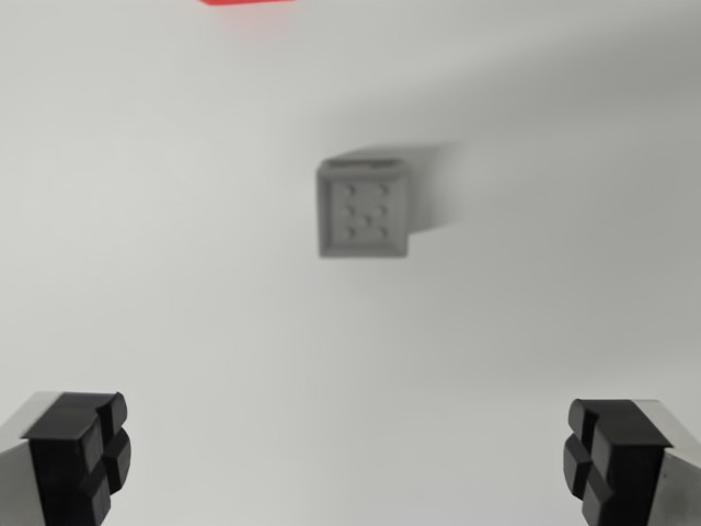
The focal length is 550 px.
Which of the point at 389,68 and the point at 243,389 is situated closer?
the point at 389,68

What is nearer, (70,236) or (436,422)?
(70,236)

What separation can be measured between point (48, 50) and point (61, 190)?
3.49 inches

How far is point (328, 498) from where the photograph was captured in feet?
1.472

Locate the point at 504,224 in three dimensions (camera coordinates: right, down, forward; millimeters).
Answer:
(100, -28, 382)

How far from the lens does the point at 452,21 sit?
34.6 centimetres

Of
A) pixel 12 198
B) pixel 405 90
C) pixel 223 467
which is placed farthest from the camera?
pixel 223 467

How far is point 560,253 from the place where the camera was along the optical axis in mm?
388

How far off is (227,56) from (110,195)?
0.124 metres

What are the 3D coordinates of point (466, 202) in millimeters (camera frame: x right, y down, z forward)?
(73, -43, 378)

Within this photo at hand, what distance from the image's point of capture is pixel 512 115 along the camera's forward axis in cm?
36.1

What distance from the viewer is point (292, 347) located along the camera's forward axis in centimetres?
41.1

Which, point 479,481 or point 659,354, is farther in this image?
point 479,481

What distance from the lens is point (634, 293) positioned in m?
0.396

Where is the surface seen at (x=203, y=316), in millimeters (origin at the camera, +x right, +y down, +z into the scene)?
(-113, 37, 404)

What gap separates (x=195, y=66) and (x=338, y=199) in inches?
5.14

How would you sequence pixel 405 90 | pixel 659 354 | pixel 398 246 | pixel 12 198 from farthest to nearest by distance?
pixel 659 354
pixel 12 198
pixel 405 90
pixel 398 246

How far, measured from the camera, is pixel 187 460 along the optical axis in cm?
44.0

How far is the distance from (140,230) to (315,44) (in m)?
0.173

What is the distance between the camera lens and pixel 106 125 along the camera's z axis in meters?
0.367

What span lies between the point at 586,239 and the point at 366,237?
0.160m

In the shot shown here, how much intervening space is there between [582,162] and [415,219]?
0.379ft

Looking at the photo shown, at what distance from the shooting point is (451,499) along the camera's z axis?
44.8cm
